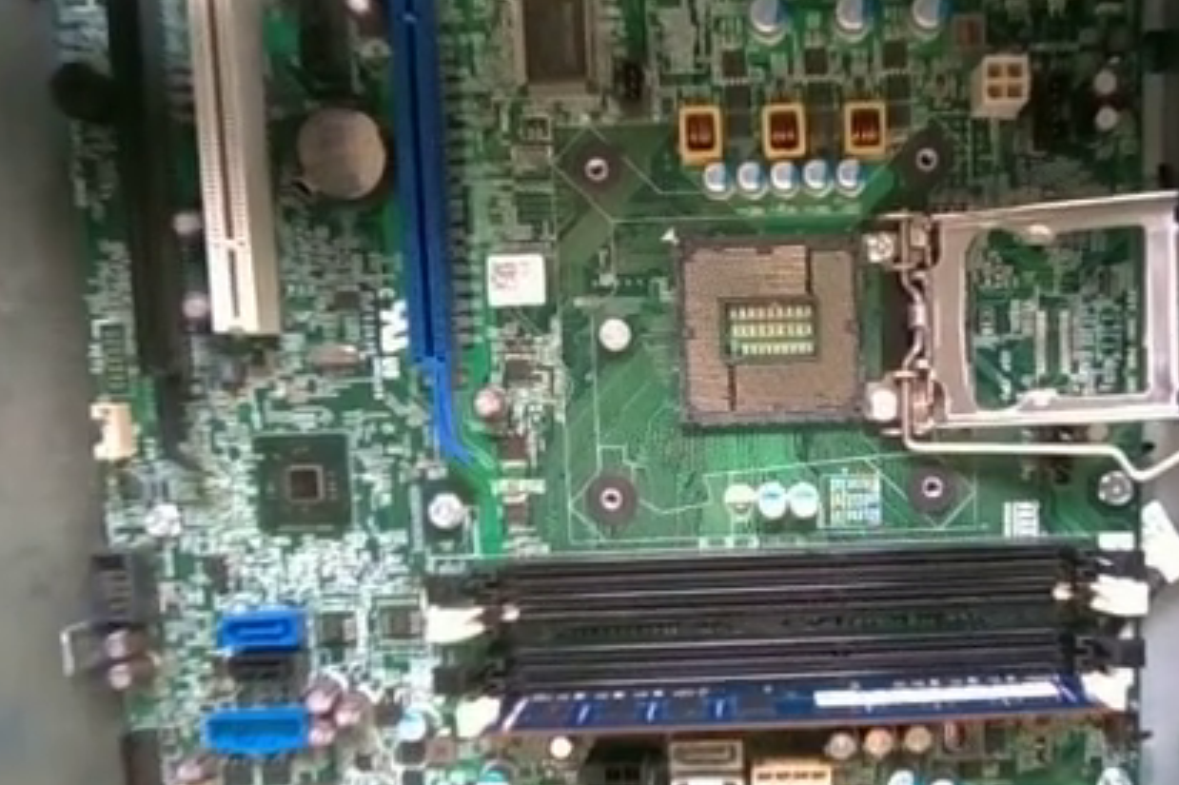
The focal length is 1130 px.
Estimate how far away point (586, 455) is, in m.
0.262
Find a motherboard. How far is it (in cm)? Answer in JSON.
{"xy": [606, 226], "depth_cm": 25.6}
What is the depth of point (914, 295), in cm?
25.5
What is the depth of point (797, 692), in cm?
25.4
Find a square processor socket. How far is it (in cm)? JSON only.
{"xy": [769, 306], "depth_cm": 25.7}
